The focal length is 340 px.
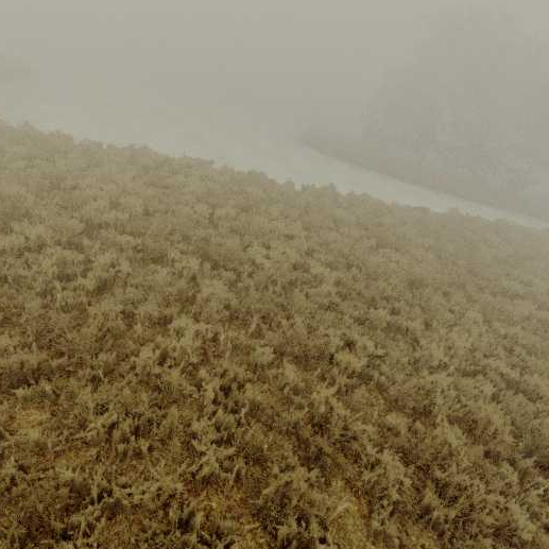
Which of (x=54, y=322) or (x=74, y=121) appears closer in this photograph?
(x=54, y=322)

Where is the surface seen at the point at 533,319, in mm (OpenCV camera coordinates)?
(7326, 1236, 10041)

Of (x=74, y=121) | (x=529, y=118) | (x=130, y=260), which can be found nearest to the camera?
(x=130, y=260)

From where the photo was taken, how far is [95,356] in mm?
4707

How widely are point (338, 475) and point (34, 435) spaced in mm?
3550

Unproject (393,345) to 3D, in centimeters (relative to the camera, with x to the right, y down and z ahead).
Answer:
(229, 136, 676)

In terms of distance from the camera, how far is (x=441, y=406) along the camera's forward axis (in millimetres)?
5514

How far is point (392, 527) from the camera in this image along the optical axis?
12.6ft

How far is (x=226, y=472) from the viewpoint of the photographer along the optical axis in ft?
13.2

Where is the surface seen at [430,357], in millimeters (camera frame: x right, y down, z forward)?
(3099, 1633, 7009)

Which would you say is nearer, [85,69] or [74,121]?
[74,121]

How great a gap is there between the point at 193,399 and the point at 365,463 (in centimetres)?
232

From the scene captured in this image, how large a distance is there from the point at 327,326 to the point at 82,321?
4247 millimetres

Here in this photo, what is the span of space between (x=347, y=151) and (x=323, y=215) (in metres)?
27.6

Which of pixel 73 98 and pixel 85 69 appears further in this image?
pixel 85 69

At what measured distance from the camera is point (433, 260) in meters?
12.2

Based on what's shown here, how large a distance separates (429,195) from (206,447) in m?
28.7

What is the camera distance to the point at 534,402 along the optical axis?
6987 mm

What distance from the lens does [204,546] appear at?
122 inches

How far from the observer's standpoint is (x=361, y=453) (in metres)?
4.42

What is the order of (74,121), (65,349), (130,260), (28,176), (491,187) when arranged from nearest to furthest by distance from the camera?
(65,349), (130,260), (28,176), (74,121), (491,187)
